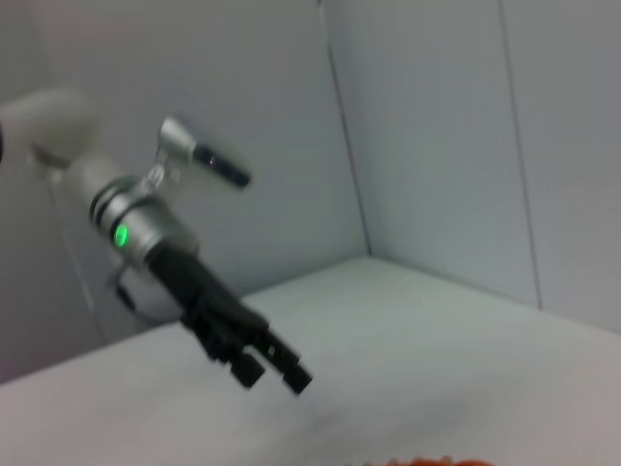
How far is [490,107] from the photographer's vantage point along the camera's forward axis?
70.0cm

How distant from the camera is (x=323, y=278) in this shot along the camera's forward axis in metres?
1.015

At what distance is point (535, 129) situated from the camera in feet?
2.117

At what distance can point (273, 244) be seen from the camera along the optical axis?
40.95 inches

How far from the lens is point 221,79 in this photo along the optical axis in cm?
98.7

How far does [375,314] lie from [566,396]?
30.8 cm

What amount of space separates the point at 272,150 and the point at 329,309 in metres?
0.292

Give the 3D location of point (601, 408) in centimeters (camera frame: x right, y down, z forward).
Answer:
(23.1, 14.0, 51.1)

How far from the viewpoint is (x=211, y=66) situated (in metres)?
0.980

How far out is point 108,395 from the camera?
2.497 feet

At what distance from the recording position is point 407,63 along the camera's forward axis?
0.822 m

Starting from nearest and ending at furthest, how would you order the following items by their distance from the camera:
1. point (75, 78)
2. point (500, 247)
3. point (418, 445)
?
point (418, 445)
point (500, 247)
point (75, 78)

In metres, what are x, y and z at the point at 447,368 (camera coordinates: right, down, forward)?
(0.135, 0.133, 0.633)

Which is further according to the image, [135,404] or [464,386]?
[135,404]

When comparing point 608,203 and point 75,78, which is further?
point 75,78

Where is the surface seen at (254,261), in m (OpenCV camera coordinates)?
(-0.090, 0.046, 1.031)

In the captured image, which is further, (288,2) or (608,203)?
(288,2)

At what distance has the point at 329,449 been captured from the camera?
54.4cm

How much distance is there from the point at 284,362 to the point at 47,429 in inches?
13.13

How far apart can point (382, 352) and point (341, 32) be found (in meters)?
0.498

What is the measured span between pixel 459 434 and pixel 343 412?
118 mm

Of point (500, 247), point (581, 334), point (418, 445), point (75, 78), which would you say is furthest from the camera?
point (75, 78)

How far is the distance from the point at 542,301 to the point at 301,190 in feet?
1.490
